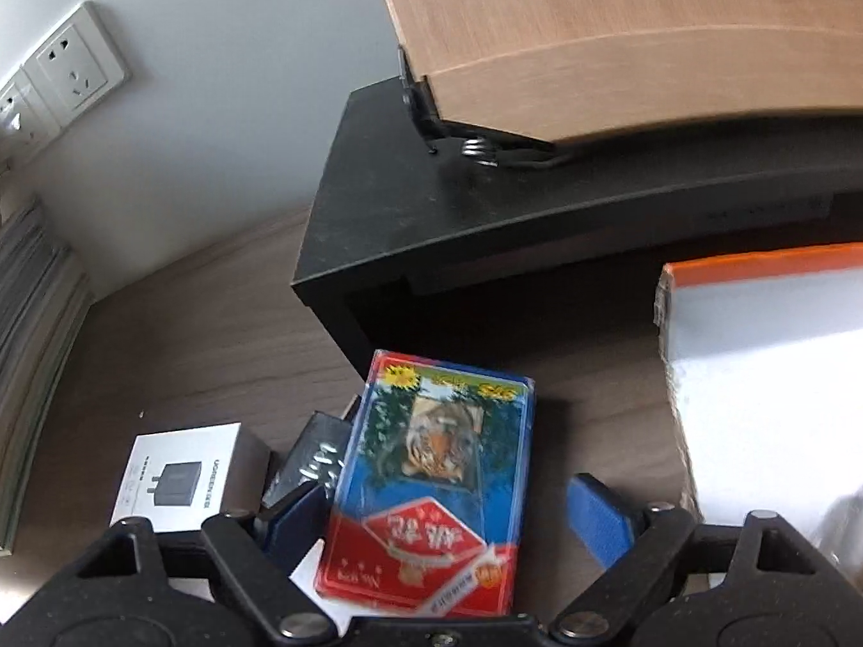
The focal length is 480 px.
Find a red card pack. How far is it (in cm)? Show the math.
Position in the image: (432, 488)
Edge pixels: (342, 471), (522, 508)
Span in the image = sqrt((522 - 342)**2 + (508 - 471)**2) = 184 px
Real span ~ 5.8 cm
Depth = focal length * real span / span in the image = 480 * 5.8 / 184 = 15.1 cm
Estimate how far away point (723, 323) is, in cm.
15.2
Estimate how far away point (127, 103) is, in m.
0.267
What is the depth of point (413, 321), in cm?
22.4
